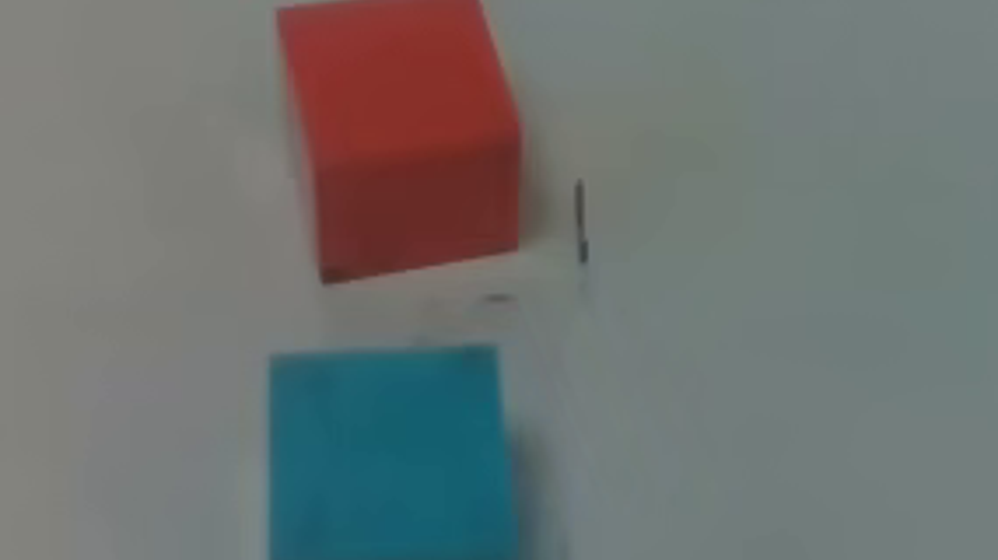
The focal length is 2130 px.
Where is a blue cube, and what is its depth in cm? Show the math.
Pixel: (397, 547)
Opposite edges: (272, 509), (513, 500)
Apparent span = sqrt((513 - 272)^2 + (509 - 500)^2) = 241 px
Real span: about 4.0 cm
Depth = focal length * real span / apparent span = 2130 * 4.0 / 241 = 35.4 cm
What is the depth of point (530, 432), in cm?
41.2
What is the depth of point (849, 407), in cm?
42.5
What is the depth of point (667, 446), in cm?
41.4
